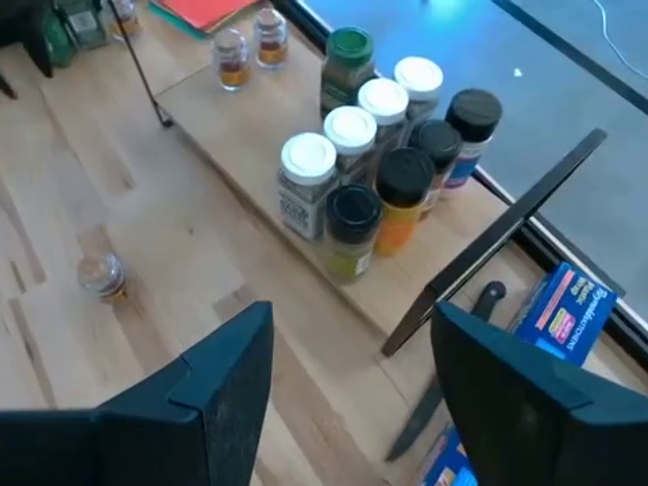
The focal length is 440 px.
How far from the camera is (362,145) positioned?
36.5 cm

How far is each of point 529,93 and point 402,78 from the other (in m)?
1.56

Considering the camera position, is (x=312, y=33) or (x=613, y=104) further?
(x=613, y=104)

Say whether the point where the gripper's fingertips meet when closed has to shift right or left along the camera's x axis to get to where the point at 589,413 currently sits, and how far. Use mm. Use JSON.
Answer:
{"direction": "right", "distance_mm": 27}

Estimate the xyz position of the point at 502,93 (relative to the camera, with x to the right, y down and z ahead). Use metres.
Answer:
(0.693, -0.579, 1.706)

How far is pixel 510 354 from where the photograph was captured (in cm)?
7.6

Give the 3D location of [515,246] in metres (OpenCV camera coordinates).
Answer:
(0.214, 0.004, 0.493)

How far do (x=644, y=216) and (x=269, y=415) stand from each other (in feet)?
5.09

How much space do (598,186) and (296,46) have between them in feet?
4.47

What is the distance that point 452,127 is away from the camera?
0.38 meters

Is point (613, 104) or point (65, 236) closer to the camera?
point (65, 236)

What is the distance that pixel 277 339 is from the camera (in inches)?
17.20

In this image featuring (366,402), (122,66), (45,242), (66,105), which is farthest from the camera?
(122,66)

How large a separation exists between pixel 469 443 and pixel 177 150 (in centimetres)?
52.5

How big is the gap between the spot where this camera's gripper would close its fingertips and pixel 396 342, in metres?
0.31

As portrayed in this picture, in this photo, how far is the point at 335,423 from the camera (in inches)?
15.87

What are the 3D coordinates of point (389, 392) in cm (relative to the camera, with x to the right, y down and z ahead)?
(6.2, 14.2, 41.8)

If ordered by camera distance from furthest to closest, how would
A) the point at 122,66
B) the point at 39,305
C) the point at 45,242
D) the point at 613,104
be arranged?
the point at 613,104
the point at 122,66
the point at 45,242
the point at 39,305

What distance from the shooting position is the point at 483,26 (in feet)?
6.20

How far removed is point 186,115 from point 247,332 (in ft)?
1.57

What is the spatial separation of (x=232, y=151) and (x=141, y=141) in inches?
5.68

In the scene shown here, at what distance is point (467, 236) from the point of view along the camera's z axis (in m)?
0.45

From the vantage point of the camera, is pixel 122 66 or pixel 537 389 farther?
pixel 122 66

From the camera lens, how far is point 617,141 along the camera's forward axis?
5.279 ft

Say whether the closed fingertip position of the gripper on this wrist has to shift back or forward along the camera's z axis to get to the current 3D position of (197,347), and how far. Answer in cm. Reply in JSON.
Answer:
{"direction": "back", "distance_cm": 3.1}

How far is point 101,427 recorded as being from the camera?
0.04 m

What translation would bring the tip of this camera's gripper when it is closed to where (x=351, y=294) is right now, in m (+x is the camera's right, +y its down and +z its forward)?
(0.018, 0.030, 0.305)
